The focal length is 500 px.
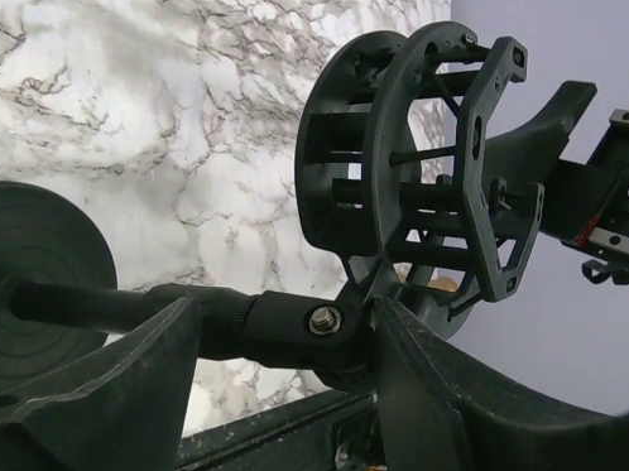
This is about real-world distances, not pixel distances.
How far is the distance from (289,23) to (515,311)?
60.5cm

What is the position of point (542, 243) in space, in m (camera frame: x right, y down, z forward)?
(0.370, 0.012, 0.805)

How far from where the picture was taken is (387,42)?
0.158 metres

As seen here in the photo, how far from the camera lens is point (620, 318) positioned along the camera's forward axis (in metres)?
0.742

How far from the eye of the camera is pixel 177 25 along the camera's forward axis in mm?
325

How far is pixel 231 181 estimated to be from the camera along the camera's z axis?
376mm

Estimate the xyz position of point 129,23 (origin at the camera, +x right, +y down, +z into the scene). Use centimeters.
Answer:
(-11.0, -12.6, 29.2)

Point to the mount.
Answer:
[425, 166]

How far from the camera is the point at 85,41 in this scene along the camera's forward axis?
26.8cm

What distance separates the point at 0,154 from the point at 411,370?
0.226 m

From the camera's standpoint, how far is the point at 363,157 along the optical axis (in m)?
0.126

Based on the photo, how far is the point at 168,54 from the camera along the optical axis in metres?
0.319

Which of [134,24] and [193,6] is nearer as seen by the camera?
[134,24]

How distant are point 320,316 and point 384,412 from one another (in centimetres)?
3.4

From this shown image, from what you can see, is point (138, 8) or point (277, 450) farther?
point (277, 450)

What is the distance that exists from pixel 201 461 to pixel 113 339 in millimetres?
138

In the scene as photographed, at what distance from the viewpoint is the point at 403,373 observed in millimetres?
97

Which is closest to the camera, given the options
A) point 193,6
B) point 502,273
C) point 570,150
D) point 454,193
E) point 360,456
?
point 454,193
